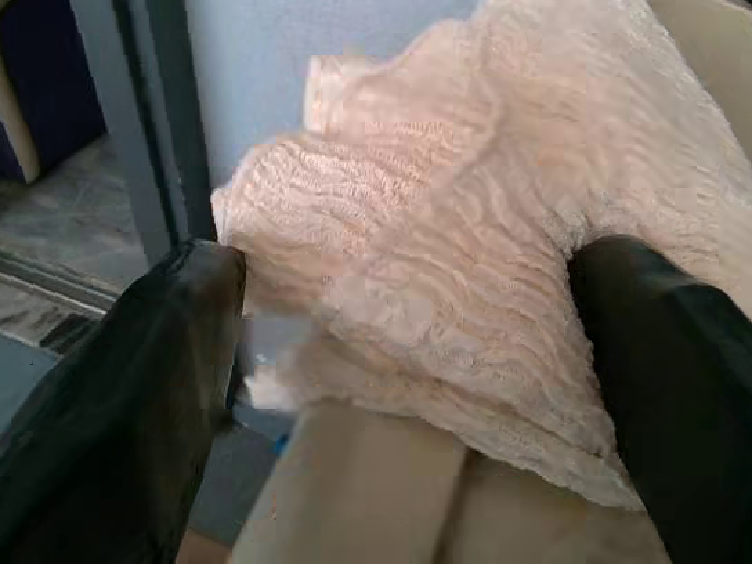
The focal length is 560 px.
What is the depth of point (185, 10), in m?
0.52
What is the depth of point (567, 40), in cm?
11.5
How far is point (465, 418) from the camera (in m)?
0.08
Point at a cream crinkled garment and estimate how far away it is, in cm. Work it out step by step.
Location: (545, 125)
Edges: (275, 407), (729, 127)
Size in the image = √((729 - 275)² + (407 - 127)²) = 533 px
True size ≈ 10.5 cm
Depth = focal length · true size / size in the image = 560 · 10.5 / 533 = 11.0 cm
